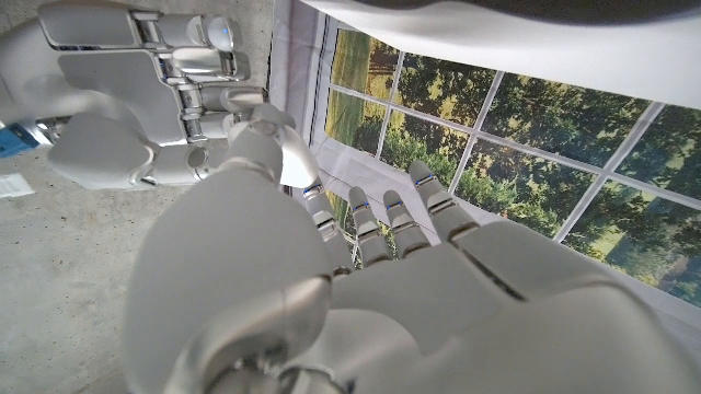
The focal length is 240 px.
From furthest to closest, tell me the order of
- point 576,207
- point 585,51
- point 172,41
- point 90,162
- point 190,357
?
1. point 576,207
2. point 172,41
3. point 90,162
4. point 585,51
5. point 190,357

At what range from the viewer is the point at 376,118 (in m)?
0.602

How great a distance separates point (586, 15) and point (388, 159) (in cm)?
52.0

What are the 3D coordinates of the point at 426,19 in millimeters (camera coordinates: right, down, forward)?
(50, -104, 149)

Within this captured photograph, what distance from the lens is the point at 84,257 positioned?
0.730m

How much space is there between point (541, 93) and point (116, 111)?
0.542 metres

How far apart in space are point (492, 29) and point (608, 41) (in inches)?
1.97

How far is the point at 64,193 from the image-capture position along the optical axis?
640 millimetres

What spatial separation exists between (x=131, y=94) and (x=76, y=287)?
0.937 metres

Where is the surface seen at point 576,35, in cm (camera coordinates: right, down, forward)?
(10.3, -6.9, 10.9)

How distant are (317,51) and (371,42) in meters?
0.177

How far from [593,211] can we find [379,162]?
40.5 centimetres

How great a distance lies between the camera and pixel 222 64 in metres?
0.183

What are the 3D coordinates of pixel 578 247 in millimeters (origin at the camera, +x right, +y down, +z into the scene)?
(404, 70, 421)

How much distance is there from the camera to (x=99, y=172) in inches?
5.73

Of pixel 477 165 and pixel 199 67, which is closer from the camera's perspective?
pixel 199 67

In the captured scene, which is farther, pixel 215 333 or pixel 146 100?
pixel 146 100

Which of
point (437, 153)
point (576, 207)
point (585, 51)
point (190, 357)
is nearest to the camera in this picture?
point (190, 357)

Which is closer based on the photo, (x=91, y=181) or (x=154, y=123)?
(x=91, y=181)

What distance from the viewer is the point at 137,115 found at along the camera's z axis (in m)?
0.175

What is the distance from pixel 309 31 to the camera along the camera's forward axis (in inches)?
26.11

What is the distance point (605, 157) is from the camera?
1.219 ft

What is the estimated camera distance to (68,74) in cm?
15.8
